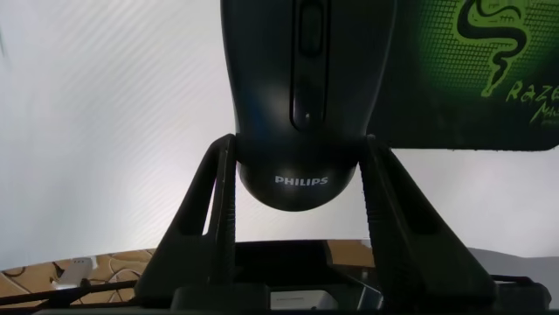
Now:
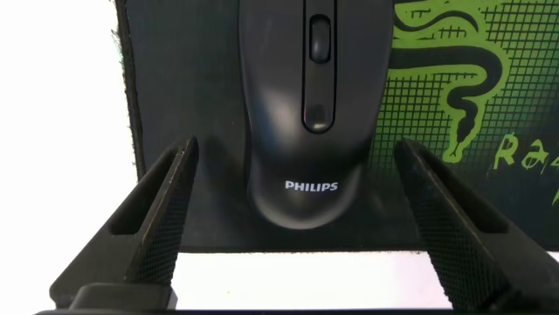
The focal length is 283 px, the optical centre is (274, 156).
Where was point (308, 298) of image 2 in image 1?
hidden
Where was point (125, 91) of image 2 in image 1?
hidden
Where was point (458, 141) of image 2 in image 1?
[492, 84]
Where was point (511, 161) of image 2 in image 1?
[515, 97]
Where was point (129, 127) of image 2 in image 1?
hidden
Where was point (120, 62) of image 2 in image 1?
hidden
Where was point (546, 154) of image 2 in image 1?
[534, 93]
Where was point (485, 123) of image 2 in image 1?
[508, 74]
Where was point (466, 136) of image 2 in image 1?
[496, 81]
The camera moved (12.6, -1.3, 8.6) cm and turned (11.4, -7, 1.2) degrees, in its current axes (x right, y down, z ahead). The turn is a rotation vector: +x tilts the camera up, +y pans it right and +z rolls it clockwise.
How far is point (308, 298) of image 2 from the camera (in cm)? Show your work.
In image 1: hidden, so can't triangulate
Estimated depth ~ 17.1 cm
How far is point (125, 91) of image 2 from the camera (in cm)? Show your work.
In image 1: hidden, so can't triangulate
Estimated depth ~ 13.0 cm
